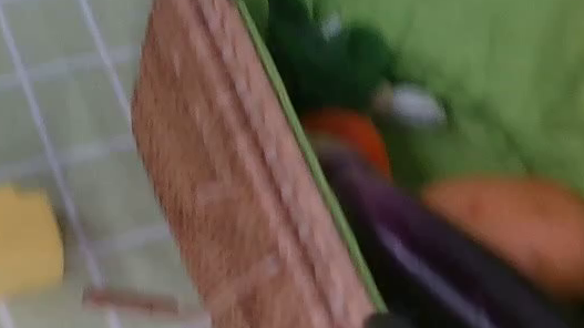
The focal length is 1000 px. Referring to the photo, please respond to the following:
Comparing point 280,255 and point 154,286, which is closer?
point 280,255

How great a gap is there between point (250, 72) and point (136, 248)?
132 millimetres

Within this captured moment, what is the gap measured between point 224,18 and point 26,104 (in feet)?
0.507

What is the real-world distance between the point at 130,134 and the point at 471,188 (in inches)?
6.11

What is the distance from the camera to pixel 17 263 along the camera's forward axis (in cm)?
37.4

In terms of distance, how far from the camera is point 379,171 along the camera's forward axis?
389mm

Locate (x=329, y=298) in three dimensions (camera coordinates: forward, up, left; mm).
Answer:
(286, -38, -11)

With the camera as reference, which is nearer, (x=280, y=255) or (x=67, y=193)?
(x=280, y=255)

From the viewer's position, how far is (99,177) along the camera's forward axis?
1.430 ft

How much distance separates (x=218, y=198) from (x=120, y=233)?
9.6cm

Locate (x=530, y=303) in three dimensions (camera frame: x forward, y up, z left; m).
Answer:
(0.348, -0.047, -0.080)

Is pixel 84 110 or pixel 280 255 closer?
pixel 280 255

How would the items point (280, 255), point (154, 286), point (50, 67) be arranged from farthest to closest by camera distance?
1. point (50, 67)
2. point (154, 286)
3. point (280, 255)

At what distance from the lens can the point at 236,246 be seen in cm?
33.8

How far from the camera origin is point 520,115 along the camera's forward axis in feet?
1.363

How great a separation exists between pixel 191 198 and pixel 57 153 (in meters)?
0.091

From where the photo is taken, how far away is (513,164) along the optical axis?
42.6 cm

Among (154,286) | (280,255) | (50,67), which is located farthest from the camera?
(50,67)

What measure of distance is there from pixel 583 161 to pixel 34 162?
0.745 feet

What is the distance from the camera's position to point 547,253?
0.370m

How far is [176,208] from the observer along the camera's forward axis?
401 mm

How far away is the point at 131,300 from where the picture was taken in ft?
1.349

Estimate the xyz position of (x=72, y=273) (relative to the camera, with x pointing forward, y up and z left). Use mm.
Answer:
(413, -45, 91)
